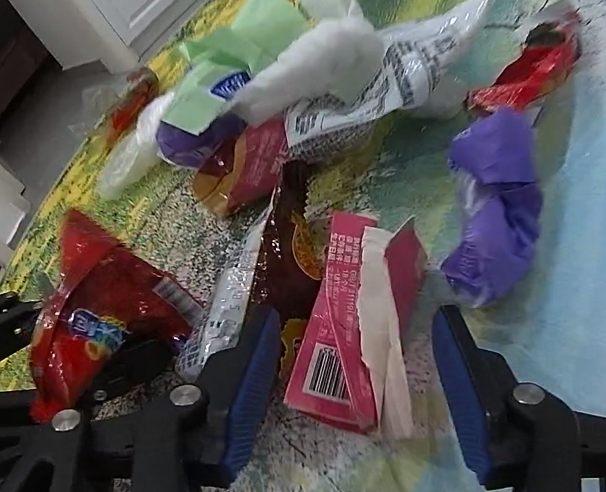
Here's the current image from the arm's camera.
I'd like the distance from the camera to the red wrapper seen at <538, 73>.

Approximately 14.1 cm.

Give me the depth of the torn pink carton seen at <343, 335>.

Approximately 13.0 cm.

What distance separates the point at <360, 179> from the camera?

Approximately 19.0 cm.

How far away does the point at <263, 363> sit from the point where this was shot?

Approximately 10.6 cm.

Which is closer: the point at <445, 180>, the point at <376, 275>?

The point at <376, 275>.

